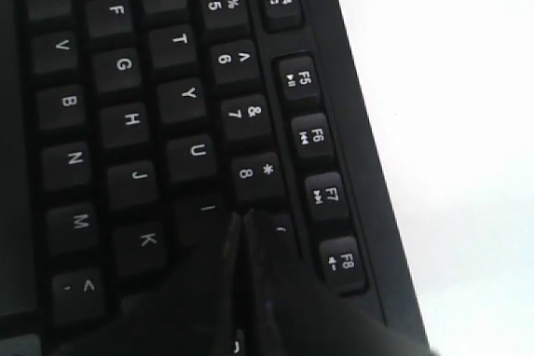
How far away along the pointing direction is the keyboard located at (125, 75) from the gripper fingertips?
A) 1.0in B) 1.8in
B

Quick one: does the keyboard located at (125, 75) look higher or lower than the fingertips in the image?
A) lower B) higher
B

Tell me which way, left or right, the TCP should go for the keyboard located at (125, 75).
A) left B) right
A

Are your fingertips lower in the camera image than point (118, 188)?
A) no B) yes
B

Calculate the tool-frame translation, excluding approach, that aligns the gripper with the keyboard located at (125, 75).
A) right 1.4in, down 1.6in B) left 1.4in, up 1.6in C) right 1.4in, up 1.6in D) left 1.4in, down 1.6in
B

